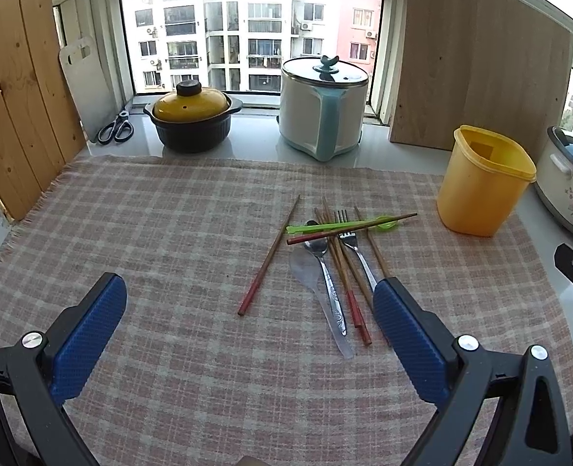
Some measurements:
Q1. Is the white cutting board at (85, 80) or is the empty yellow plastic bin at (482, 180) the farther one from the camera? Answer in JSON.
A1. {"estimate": "white cutting board"}

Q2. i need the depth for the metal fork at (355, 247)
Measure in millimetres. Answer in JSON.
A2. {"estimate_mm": 403}

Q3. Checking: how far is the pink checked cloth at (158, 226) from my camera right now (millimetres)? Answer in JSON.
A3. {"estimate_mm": 405}

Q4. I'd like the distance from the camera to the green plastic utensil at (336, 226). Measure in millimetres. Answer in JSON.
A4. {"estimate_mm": 412}

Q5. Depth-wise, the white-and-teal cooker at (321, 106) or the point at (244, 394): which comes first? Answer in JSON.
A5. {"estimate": "point at (244, 394)"}

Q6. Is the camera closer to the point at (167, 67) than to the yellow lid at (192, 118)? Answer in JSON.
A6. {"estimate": false}

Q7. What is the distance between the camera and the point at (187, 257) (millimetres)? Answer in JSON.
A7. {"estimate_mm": 374}

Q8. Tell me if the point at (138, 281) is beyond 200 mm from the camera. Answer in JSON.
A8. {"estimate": true}

